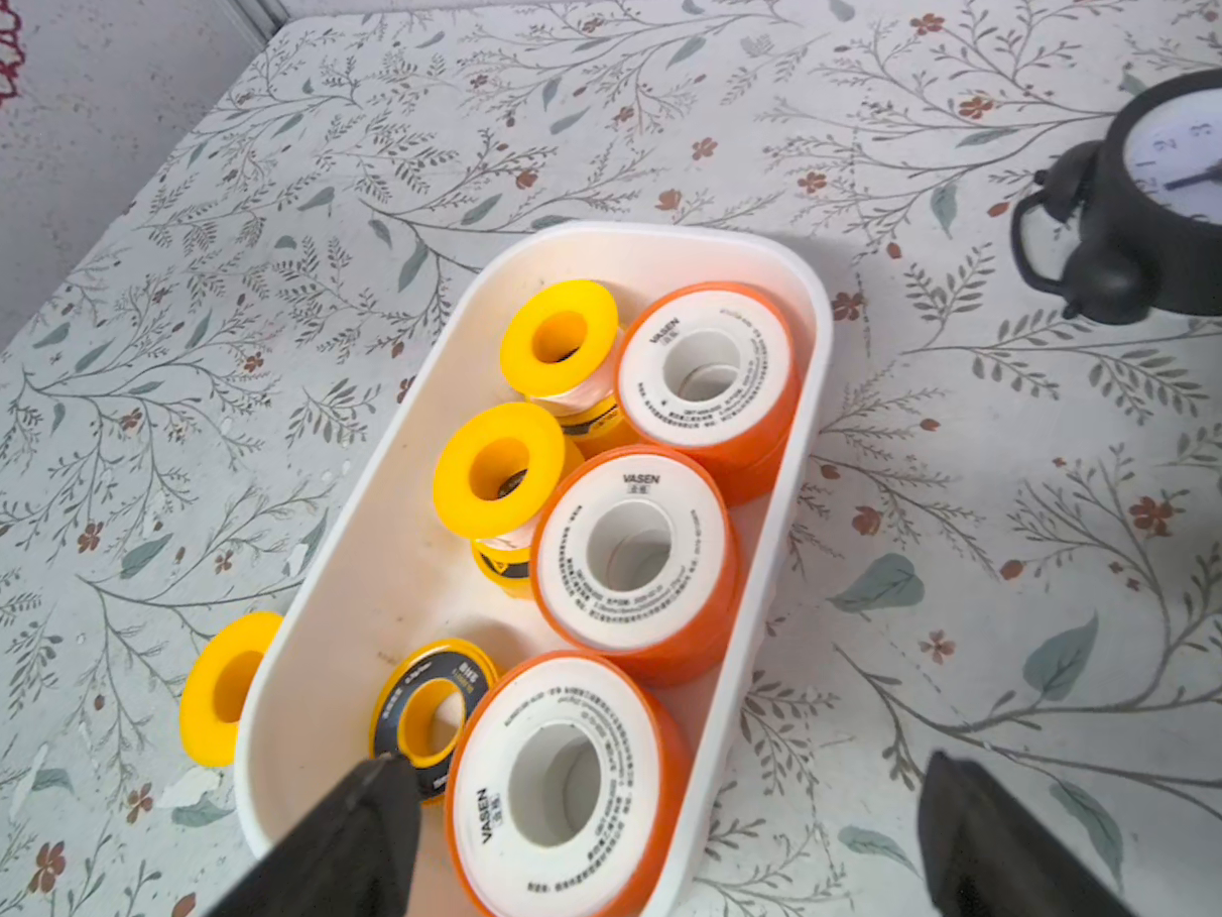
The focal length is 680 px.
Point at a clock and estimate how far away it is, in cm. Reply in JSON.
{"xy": [1208, 196], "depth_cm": 26.0}
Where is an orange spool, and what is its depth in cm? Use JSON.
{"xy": [569, 725], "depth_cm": 21.3}
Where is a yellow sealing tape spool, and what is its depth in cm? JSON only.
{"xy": [233, 654], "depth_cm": 29.5}
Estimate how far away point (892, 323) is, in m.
0.309
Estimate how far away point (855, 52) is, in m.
0.406
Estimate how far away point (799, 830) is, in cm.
22.5
